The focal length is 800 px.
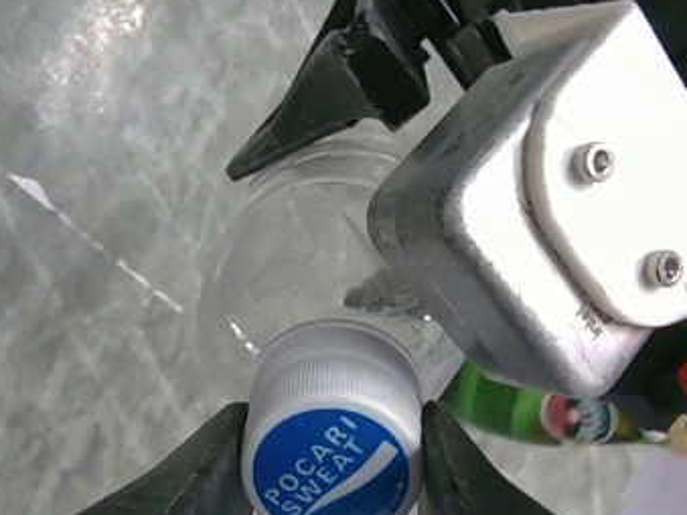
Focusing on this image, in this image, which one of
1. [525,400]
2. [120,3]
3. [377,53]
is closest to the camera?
[377,53]

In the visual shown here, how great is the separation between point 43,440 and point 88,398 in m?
0.029

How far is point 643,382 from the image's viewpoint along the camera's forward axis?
0.119 m

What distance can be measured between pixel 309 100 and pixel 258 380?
92 mm

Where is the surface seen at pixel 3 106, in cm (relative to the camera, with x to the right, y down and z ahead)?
(-15.3, -6.7, 36.8)

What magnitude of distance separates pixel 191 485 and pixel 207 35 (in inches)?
14.39

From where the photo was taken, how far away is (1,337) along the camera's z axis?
0.370m

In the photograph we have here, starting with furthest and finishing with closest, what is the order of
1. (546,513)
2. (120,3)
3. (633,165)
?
1. (120,3)
2. (633,165)
3. (546,513)

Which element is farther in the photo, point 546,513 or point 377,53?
point 377,53

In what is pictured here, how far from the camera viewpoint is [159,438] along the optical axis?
423 mm

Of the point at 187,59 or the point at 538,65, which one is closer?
the point at 538,65

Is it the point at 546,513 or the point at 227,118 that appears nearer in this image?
the point at 546,513

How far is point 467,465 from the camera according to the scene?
0.107 metres

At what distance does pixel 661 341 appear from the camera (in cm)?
11.9

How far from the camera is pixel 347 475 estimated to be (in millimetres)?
127

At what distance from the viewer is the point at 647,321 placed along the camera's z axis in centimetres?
11.4

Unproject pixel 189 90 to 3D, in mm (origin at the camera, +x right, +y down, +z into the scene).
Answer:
(-80, -86, 426)

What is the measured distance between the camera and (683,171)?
4.58 inches

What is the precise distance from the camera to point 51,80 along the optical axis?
382mm

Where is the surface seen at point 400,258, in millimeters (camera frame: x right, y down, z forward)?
(9, 0, 124)

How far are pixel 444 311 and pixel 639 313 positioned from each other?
0.097 feet

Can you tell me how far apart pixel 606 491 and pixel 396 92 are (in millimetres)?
642
